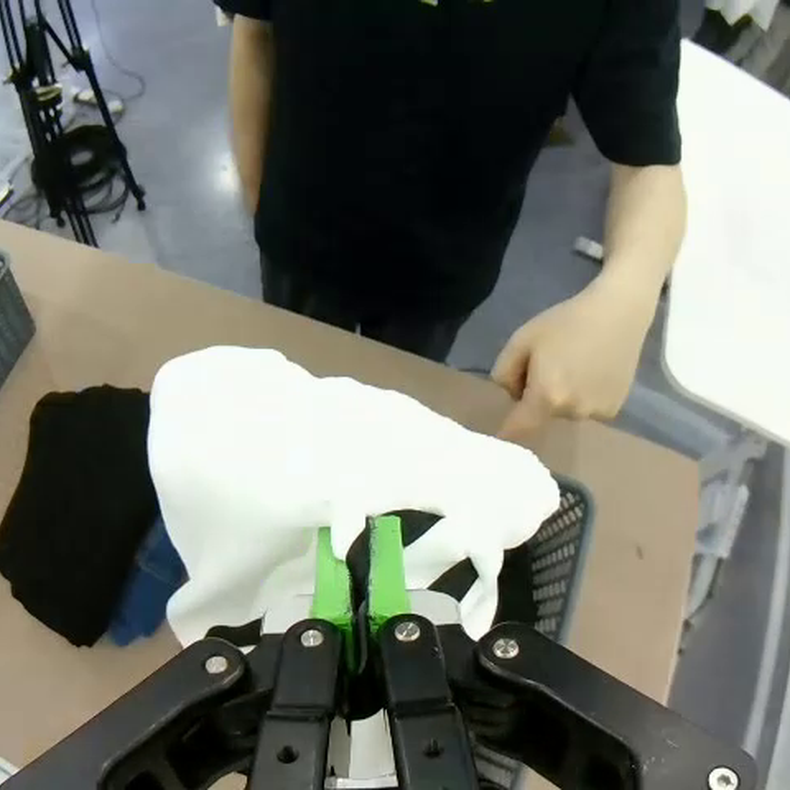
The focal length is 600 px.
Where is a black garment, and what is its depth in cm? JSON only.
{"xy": [83, 509], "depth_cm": 46.9}
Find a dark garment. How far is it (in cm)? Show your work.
Location: (427, 336)
Edges: (261, 283), (452, 339)
Span in the image = √((452 − 261)² + (339 − 283)²) = 199 px
Real span ≈ 31.4 cm
Depth = focal length × real span / span in the image = 600 × 31.4 / 199 = 94.7 cm
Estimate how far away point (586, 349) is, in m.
0.43
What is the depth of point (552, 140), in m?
2.28
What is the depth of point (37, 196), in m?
1.79
